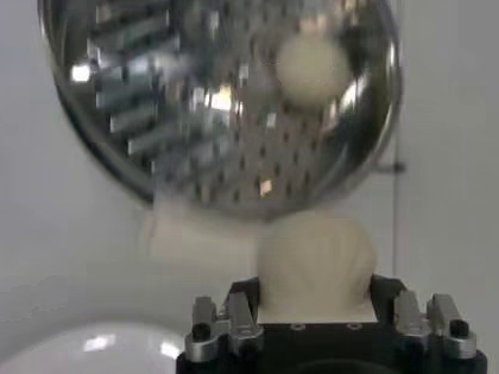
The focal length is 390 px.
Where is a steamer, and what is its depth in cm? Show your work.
Location: (155, 103)
Endpoints: (58, 96), (400, 96)
Size in the image = 400 − 58 = 342 px
Real size ≈ 28.7 cm
Distance = focal length × real size ÷ size in the image = 390 × 28.7 ÷ 342 = 32.7 cm
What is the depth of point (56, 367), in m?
0.400
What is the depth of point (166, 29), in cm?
35.5
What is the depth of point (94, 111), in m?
0.316
